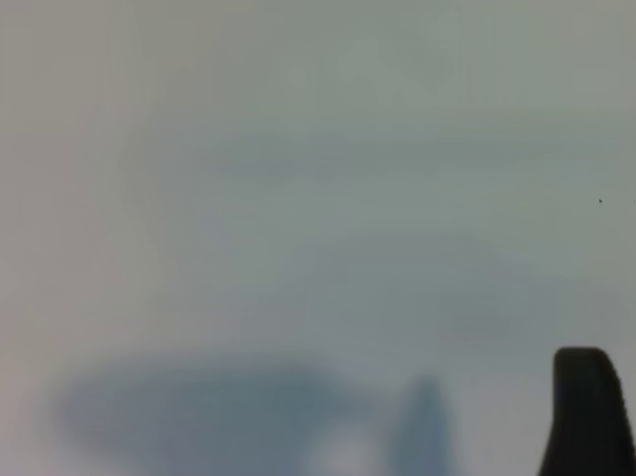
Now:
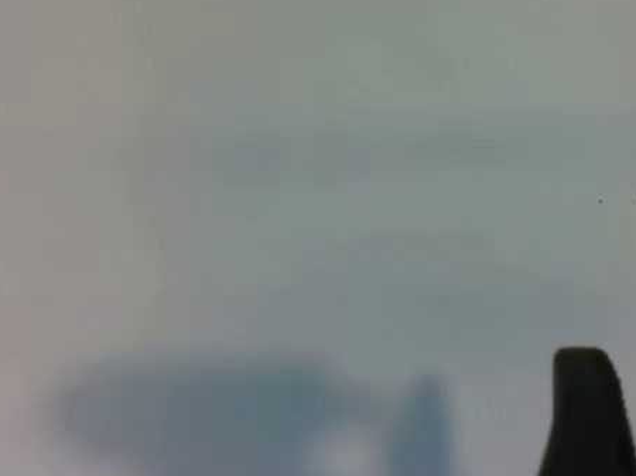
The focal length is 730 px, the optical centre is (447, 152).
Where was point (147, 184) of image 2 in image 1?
[147, 186]
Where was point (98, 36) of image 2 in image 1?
[98, 37]
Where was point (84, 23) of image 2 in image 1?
[84, 25]
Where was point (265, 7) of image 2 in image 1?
[264, 9]
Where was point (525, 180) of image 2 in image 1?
[524, 181]
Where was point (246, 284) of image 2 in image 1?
[246, 286]
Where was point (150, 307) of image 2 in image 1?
[150, 309]
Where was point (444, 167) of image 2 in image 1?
[444, 168]
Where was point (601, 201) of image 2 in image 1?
[601, 202]
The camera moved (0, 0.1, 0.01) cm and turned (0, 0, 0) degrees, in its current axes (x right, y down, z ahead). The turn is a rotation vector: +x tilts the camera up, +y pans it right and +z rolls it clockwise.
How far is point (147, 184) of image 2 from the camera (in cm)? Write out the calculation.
Match in image 1: (147, 186)
Lens distortion: small
Corrected for the turn = (147, 186) rotated by (0, 0, 0) degrees = (147, 186)
Disparity in y = 186 − 184 = 2 px, too small to triangulate
Estimated depth ≈ 34.1 cm
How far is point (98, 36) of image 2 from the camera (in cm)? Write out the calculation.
Match in image 1: (98, 37)
Lens distortion: small
Corrected for the turn = (98, 37) rotated by (0, 0, 0) degrees = (98, 37)
Disparity in y = 37 − 36 = 1 px, too small to triangulate
Estimated depth ≈ 37.3 cm
